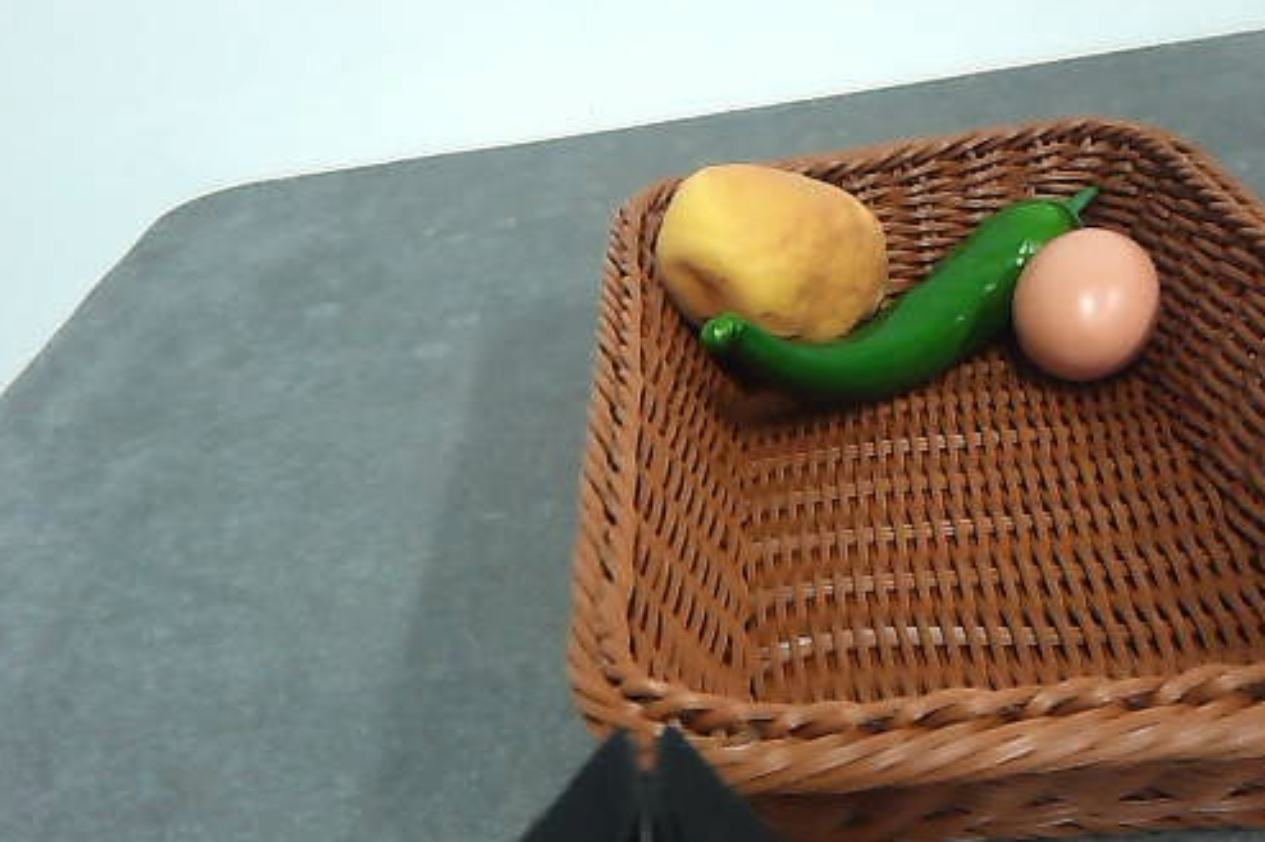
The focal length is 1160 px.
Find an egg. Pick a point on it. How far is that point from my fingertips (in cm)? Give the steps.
Where the fingertips would meet: pixel (655, 764), depth ≈ 12.3 cm
Egg: pixel (1084, 298), depth ≈ 35.4 cm
Ahead = object depth - fingertip depth = 35.4 - 12.3 = 23.1 cm
Right of the fingertips ≈ 13.2 cm
Down from the fingertips ≈ -8.6 cm
Total distance = √(ahead² + right² + down²) = √(23.1² + 13.2² + (-8.6)²) = 28.0 cm
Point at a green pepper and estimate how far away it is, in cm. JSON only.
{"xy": [953, 310], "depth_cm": 38.2}
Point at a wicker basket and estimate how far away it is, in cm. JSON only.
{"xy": [999, 600], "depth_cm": 29.9}
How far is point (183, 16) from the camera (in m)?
0.67
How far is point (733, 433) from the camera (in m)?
0.37
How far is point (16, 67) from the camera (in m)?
0.68
